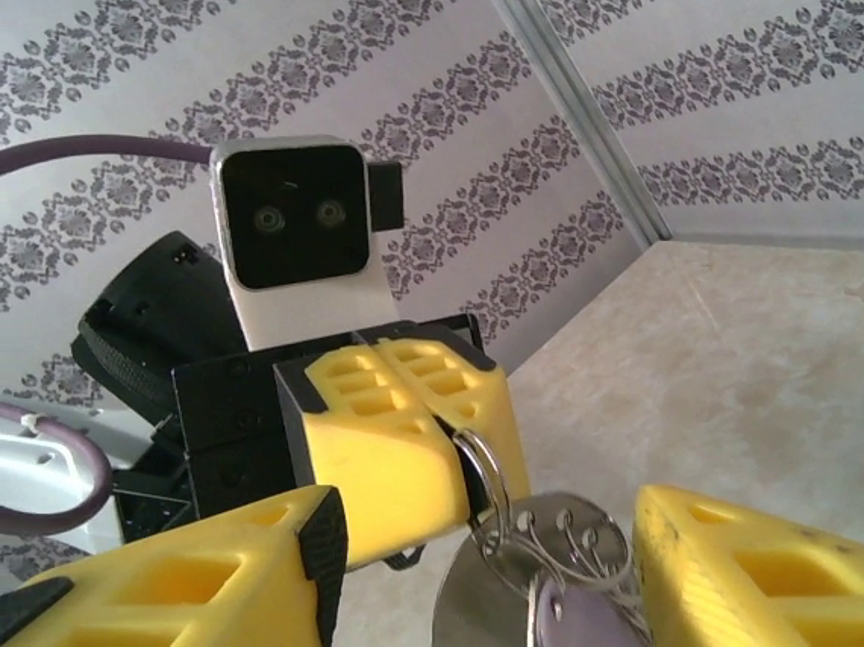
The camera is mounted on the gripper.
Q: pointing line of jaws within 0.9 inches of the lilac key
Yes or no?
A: No
